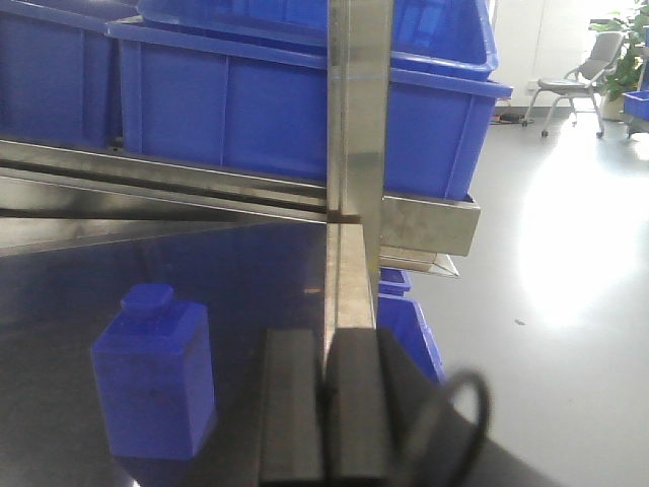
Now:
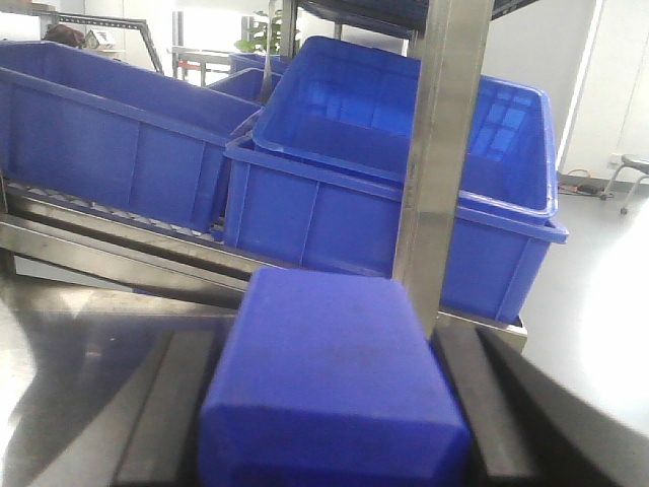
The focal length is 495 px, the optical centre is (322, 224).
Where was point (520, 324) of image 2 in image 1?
[471, 200]
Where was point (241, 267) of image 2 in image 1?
[150, 176]
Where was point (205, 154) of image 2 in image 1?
[86, 47]
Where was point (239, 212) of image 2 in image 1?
[138, 108]
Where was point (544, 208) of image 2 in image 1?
[484, 62]
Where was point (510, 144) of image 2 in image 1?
[438, 23]
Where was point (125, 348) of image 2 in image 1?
[4, 268]
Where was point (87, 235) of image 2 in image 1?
out of view
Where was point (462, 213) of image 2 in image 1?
[399, 76]
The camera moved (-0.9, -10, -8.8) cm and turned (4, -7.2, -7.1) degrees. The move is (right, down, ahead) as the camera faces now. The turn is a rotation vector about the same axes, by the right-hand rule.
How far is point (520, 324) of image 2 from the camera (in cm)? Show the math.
Match in image 1: (471, 200)
Lens distortion: small
Corrected for the turn = (471, 200) rotated by (-4, 7.2, 7.1) degrees = (542, 258)
Shift in y = 258 − 324 = -66 px
Pixels from centre = 258 − 224 = 34 px
Depth = (focal length × move down − pixels from centre × move ahead) ÷ shift = (495 × (-10) − 34 × (-8.8)) ÷ (-66) = (-4950 − (-299.2)) ÷ (-66) = -4650.8 ÷ (-66) = 70.5 cm
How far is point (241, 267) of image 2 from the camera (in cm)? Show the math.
Match in image 1: (150, 176)
Lens distortion: small
Corrected for the turn = (150, 176) rotated by (-4, 7.2, 7.1) degrees = (223, 195)
Shift in y = 195 − 267 = -72 px
Pixels from centre = 195 − 224 = -29 px
Depth = (focal length × move down − pixels from centre × move ahead) ÷ shift = (495 × (-10) − (-29) × (-8.8)) ÷ (-72) = (-4950 − 255.2) ÷ (-72) = -5205.2 ÷ (-72) = 72.3 cm
